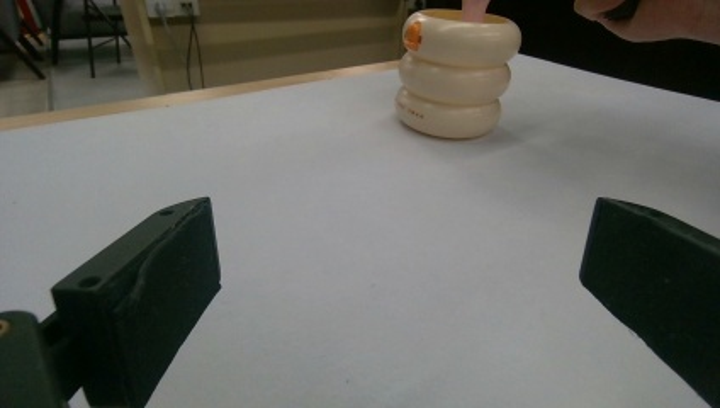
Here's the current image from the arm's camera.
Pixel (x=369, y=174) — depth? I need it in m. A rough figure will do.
about 0.28 metres
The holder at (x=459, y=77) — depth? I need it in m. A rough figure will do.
about 0.31 metres
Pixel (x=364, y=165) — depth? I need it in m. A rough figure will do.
about 0.29 metres
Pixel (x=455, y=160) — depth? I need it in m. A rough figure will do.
about 0.31 metres
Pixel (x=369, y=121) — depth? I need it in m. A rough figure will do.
about 0.37 metres
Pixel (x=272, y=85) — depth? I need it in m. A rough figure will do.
about 0.49 metres
